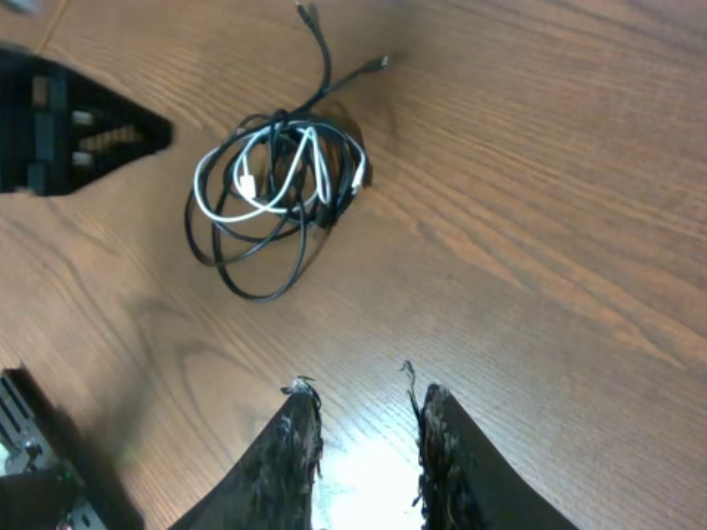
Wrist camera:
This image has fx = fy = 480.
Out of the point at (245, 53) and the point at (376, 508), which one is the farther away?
the point at (245, 53)
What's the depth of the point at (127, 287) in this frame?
55.8 centimeters
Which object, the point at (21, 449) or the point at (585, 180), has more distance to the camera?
the point at (21, 449)
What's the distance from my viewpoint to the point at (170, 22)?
62.7 centimeters
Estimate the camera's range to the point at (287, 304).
44.5 centimeters
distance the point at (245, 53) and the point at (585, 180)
39.8 centimeters
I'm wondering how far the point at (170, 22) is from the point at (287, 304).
44.0 centimeters
